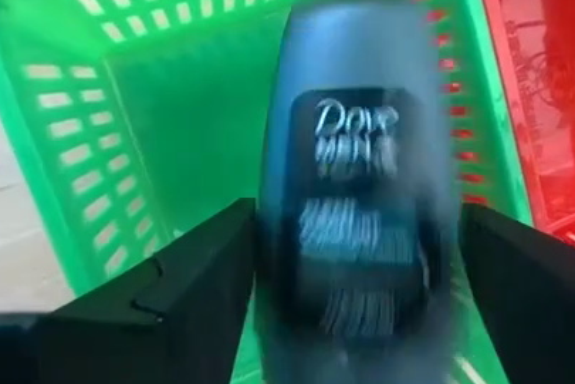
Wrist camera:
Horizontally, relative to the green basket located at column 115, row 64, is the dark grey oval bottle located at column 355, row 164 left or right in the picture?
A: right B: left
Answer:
A: right
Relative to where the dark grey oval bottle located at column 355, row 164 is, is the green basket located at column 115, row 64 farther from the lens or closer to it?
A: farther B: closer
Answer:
A: farther
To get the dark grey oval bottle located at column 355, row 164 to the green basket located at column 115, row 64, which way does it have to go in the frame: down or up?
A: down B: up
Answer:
B: up
